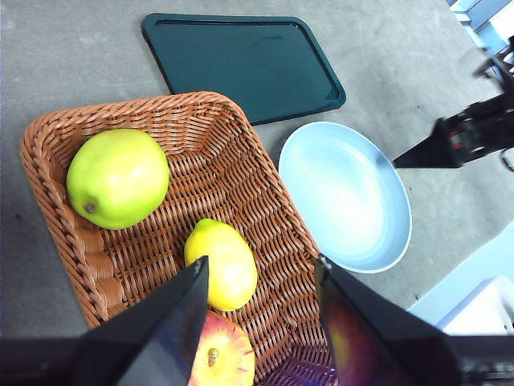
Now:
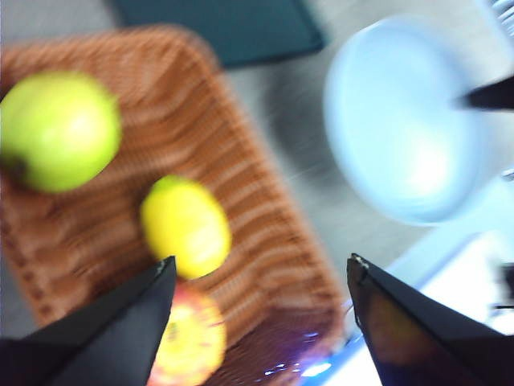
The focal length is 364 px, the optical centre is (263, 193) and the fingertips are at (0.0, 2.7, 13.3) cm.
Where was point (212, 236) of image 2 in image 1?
[245, 272]
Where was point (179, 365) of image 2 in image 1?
out of view
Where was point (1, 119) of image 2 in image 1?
[76, 166]
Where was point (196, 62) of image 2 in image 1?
[238, 115]
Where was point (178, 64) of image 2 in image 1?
[223, 116]
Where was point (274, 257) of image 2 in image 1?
[297, 295]
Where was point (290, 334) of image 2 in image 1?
[312, 369]
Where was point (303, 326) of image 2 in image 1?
[322, 362]
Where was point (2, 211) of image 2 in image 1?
[73, 243]
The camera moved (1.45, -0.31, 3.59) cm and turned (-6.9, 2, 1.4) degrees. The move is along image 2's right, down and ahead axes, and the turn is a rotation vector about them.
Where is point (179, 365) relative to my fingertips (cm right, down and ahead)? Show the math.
In image 1: out of view, so can't triangulate
Estimated depth ≈ 22.3 cm
Right of the camera = (x - centre x) * depth / focal length = (179 - 263) * 22.3 / 364 = -5.1 cm
Down from the camera = (y - centre y) * depth / focal length = (365 - 193) * 22.3 / 364 = 10.5 cm
Offset = (right, down, depth) - fingertips = (-5.1, 10.5, 22.3) - (0.0, 2.7, 13.3) = (-5.1, 7.8, 9.0) cm
Between the fingers? no
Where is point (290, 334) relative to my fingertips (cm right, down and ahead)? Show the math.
In image 1: (312, 369)
Lens distortion: small
Without the rotation = (312, 369) rotated by (6.9, -2, -1.4) degrees = (301, 316)
Disparity in y = 316 - 334 = -18 px
Pixels from centre = 316 - 193 = 123 px
Depth = (focal length * move down - pixels from centre * move ahead) / disparity = (364 * (-0.31) - 123 * 3.59) / (-18) = (-112.84 - 441.57) / (-18) = -554.41 / (-18) = 30.8 cm
Right of the camera = (x - centre x) * depth / focal length = (290 - 263) * 30.8 / 364 = 2.3 cm
Down from the camera = (y - centre y) * depth / focal length = (334 - 193) * 30.8 / 364 = 11.9 cm
Offset = (right, down, depth) - fingertips = (2.3, 11.9, 30.8) - (0.0, 2.7, 13.3) = (2.3, 9.2, 17.5) cm
Between the fingers? no
